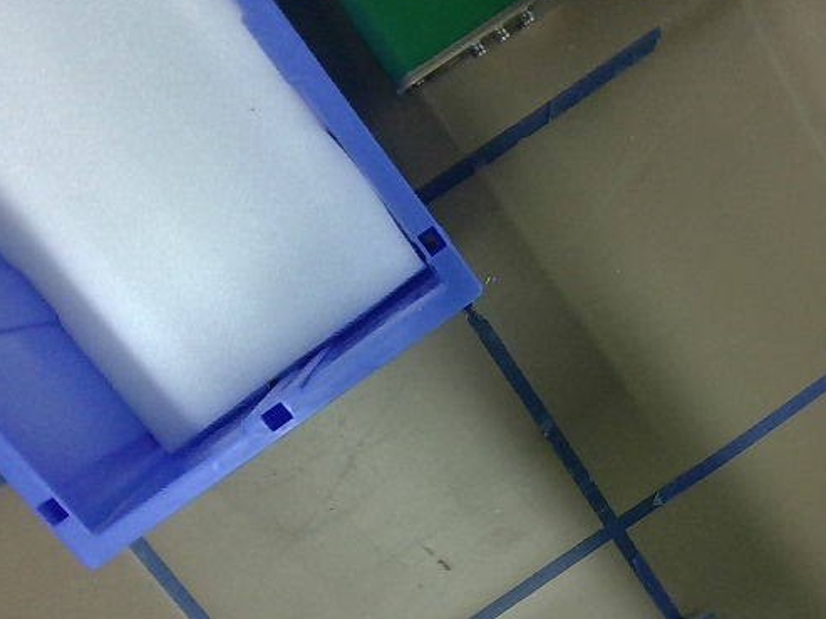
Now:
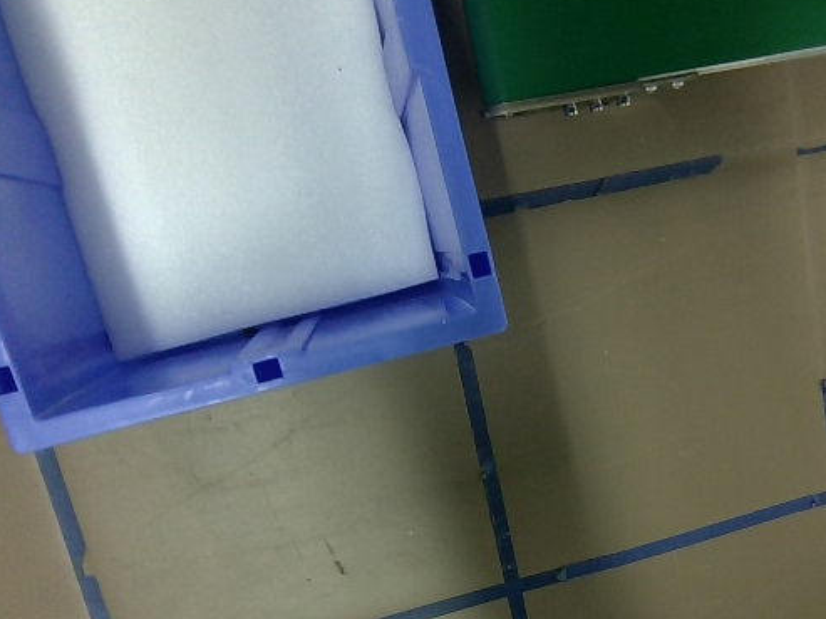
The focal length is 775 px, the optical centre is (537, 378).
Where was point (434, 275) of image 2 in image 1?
[421, 263]
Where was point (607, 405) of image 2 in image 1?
[639, 322]
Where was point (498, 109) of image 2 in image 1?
[407, 82]
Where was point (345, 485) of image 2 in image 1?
[421, 488]
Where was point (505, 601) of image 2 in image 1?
[611, 543]
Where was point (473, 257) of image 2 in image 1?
[423, 237]
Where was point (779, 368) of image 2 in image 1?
[802, 218]
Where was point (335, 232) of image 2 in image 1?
[310, 261]
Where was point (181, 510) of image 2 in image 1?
[286, 563]
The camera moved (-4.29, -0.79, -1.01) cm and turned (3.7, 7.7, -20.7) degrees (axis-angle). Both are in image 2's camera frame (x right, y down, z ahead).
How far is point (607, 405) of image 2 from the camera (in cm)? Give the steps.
Match in image 1: (639, 322)
Lens distortion: small
With the camera's turn undone = (639, 322) rotated by (-3.7, -7.7, 20.7) degrees = (541, 392)
Parallax in x = 541 - 607 = -66 px
Pixels from centre = 541 - 537 = 4 px
Depth = (focal length * move right - pixels from centre * move ahead) / parallax = (775 * (-4.29) - 4 * (-1.01)) / (-66) = (-3324.75 - (-4.04)) / (-66) = -3320.71 / (-66) = 50.3 cm
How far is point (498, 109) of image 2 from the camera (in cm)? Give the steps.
Match in image 1: (407, 82)
Lens distortion: small
With the camera's turn undone = (407, 82) rotated by (-3.7, -7.7, 20.7) degrees = (409, 86)
Parallax in x = 409 - 498 = -89 px
Pixels from centre = 409 - 537 = -128 px
Depth = (focal length * move right - pixels from centre * move ahead) / parallax = (775 * (-4.29) - (-128) * (-1.01)) / (-89) = (-3324.75 - 129.28) / (-89) = -3454.03 / (-89) = 38.8 cm
